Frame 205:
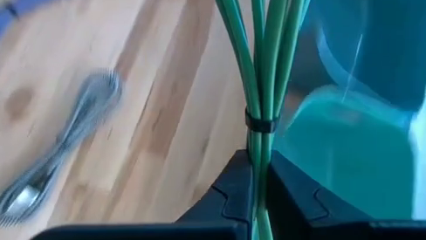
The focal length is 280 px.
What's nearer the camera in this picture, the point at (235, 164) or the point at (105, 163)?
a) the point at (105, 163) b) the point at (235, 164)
b) the point at (235, 164)
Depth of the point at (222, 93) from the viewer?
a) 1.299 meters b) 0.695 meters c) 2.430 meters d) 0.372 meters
d) 0.372 meters
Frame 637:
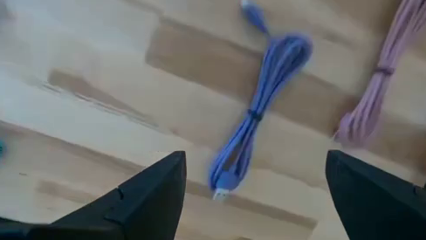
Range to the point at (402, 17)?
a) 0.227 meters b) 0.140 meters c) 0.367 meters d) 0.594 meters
a) 0.227 meters
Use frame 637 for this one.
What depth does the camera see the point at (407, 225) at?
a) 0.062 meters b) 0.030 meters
a) 0.062 meters
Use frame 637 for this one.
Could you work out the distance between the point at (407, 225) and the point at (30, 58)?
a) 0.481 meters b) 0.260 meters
b) 0.260 meters
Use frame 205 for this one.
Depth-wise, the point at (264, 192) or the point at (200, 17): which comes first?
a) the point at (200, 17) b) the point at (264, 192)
b) the point at (264, 192)
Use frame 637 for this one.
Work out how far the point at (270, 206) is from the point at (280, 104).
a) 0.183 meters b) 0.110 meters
b) 0.110 meters
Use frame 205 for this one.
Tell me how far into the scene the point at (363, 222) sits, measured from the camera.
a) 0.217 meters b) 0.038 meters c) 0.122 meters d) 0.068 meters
b) 0.038 meters
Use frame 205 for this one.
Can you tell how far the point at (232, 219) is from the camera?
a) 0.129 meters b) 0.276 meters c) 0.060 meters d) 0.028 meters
c) 0.060 meters
